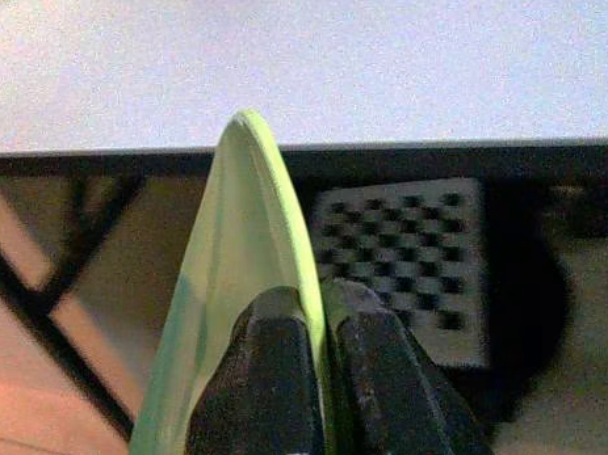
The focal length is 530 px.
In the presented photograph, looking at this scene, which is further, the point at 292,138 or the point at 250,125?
the point at 292,138

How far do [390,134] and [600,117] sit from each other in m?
0.067

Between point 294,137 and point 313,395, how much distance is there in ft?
0.520

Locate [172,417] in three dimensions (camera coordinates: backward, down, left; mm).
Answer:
(-209, 78, 53)

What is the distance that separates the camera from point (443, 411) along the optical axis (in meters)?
0.064

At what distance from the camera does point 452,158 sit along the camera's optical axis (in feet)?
0.623

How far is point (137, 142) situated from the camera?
0.795 feet

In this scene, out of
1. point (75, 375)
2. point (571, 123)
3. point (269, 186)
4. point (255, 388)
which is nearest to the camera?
point (255, 388)

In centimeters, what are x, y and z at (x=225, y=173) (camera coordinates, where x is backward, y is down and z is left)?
(-16.3, -1.6, 2.4)

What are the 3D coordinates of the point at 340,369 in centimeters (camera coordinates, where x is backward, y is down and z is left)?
(-7.2, 1.9, -0.5)

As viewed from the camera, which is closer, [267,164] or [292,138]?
[267,164]

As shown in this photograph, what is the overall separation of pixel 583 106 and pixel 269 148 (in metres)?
0.122

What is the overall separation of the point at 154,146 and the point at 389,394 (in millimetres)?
195

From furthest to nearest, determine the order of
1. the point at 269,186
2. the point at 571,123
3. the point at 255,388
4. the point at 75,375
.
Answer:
the point at 75,375 → the point at 571,123 → the point at 269,186 → the point at 255,388

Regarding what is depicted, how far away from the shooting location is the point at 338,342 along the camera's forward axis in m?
0.075

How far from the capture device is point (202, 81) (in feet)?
0.916

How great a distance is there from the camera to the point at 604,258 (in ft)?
2.754

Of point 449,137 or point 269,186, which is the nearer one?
point 269,186

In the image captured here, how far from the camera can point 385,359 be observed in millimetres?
70

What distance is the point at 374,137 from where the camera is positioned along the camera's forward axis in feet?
0.659

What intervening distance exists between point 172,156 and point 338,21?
0.133 meters

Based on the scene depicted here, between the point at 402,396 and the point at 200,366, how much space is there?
0.467 ft

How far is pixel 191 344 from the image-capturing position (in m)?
0.202
